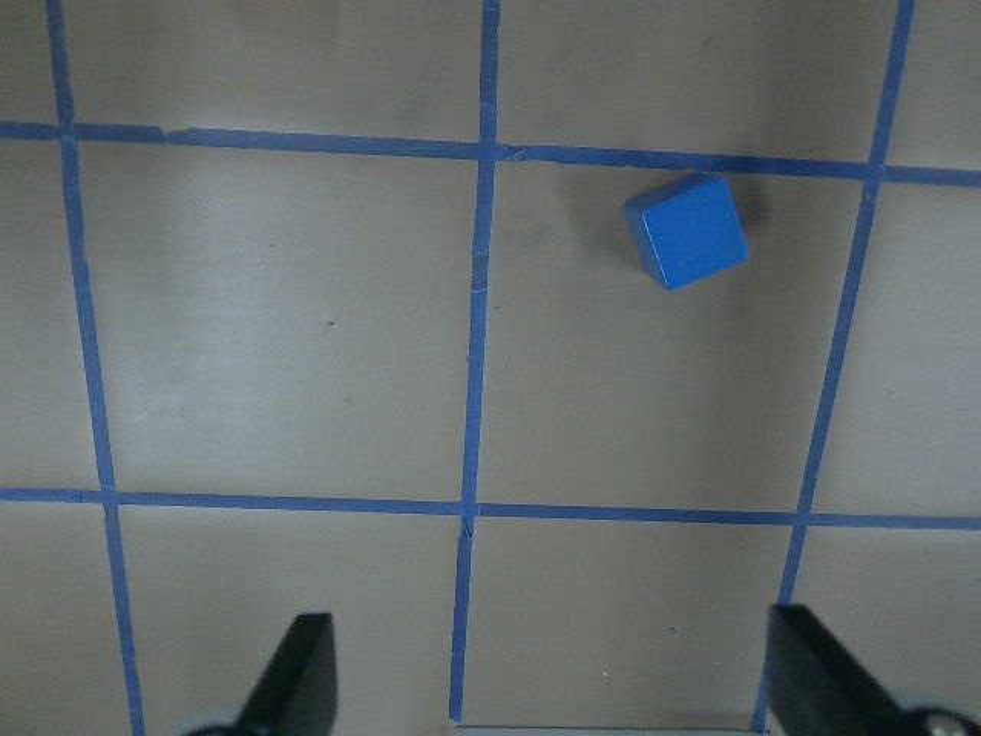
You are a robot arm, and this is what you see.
For pointing at the blue block, the required shift in the wrist image is up.
Seen from the wrist camera, the blue block is offset from the fingertips by 9 centimetres to the right.
In the gripper's forward direction, the gap from the tips to the blue block measures 24 centimetres.
